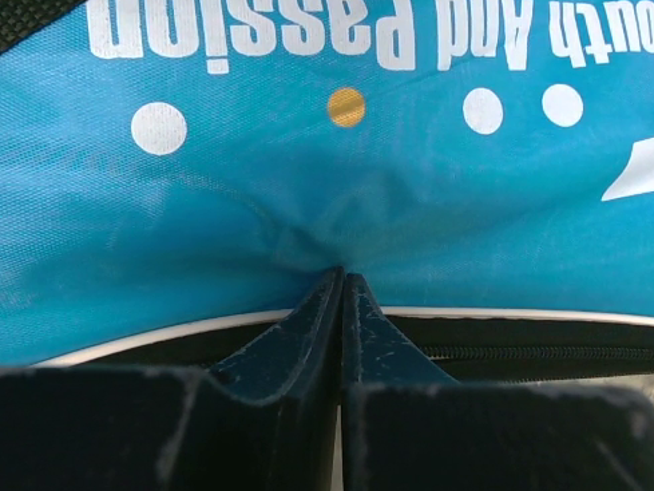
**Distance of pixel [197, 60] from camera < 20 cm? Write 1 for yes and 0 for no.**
1

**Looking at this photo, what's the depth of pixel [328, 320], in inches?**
Around 4.3 in.

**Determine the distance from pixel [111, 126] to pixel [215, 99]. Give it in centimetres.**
~2.3 cm

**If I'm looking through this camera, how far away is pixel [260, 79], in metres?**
It's about 0.121 m away.

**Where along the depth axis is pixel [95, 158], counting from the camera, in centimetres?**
Roughly 11.7 cm from the viewpoint.

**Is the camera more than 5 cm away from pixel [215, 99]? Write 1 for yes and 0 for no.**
1

